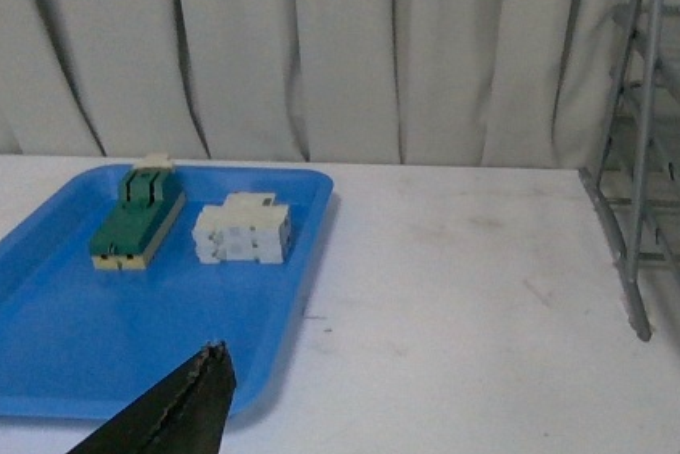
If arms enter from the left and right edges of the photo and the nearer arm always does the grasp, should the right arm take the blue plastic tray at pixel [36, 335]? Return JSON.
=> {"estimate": "no"}
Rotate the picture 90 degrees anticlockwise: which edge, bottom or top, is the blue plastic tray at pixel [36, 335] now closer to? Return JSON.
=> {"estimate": "bottom"}
